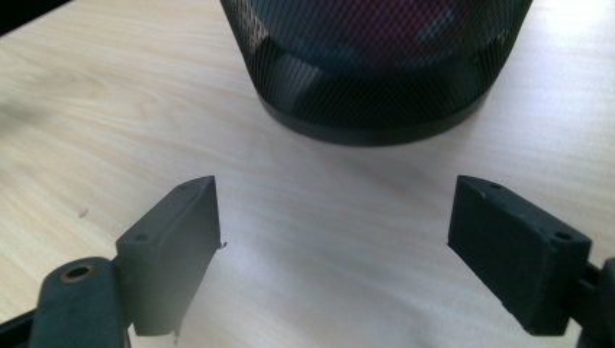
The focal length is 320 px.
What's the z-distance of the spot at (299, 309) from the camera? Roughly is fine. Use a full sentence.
The depth at the spot at (299, 309) is 6 in.
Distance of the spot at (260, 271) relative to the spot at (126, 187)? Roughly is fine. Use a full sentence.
Taking depth into account, the spot at (126, 187) and the spot at (260, 271) are 5 in apart.
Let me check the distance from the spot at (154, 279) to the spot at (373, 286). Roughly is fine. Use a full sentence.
The real-world distance between the spot at (154, 279) and the spot at (373, 286) is approximately 4 in.
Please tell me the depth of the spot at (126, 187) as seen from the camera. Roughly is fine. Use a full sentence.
The camera's distance to the spot at (126, 187) comes out to 9 in.
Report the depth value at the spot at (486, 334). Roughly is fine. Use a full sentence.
The camera's distance to the spot at (486, 334) comes out to 5 in.
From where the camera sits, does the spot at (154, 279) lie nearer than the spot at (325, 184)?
Yes.
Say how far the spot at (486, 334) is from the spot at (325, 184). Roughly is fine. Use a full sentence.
In the real scene, the spot at (486, 334) and the spot at (325, 184) are separated by 4 in, point to point.
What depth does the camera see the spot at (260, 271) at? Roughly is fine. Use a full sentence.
The spot at (260, 271) appears at a camera distance of 6 in.
